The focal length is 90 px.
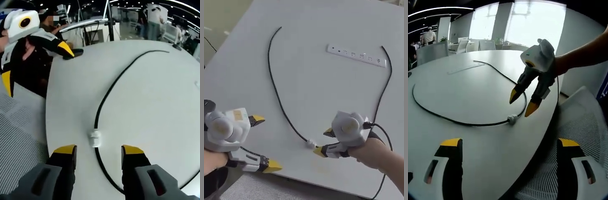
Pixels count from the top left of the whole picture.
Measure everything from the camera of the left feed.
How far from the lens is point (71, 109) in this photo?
197mm

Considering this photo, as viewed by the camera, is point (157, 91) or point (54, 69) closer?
point (157, 91)

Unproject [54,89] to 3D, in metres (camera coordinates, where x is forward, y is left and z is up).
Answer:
(0.245, 0.138, 0.033)

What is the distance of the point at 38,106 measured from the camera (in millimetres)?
219

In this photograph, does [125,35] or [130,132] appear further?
[125,35]

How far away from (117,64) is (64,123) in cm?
24.7

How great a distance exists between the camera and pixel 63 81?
26.3cm

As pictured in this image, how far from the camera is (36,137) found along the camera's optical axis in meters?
0.167

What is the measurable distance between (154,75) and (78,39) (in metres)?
1.520

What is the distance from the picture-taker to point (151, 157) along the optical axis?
4.64 inches

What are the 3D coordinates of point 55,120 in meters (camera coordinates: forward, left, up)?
(0.184, 0.105, -0.048)

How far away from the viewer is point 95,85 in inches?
9.18

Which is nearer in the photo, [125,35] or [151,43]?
[151,43]

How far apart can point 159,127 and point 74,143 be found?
0.585 ft

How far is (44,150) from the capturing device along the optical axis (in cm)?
15.8

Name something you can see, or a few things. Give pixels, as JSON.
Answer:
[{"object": "cable gland", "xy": [94, 139]}]

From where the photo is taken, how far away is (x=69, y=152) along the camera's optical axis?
0.254 ft

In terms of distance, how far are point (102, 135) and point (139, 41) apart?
1.942 feet
